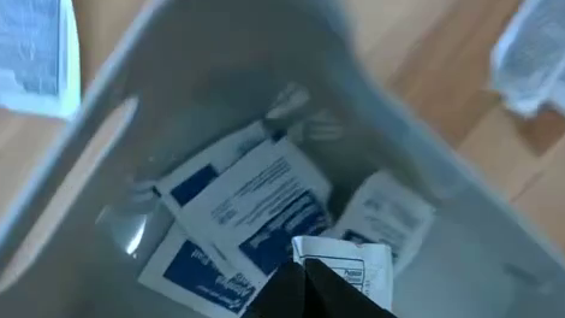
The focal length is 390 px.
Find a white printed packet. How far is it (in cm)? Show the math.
Location: (259, 207)
Endpoints: (219, 249), (314, 167)
Size in pixels = sqrt((314 - 219)^2 + (249 - 167)^2) = 125 px
True size: about 5.0 cm
Distance from the camera = focal length * true size / size in pixels = 390 * 5.0 / 125 = 15.6 cm
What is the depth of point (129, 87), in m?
0.142
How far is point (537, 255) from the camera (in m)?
0.184
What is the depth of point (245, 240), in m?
0.158
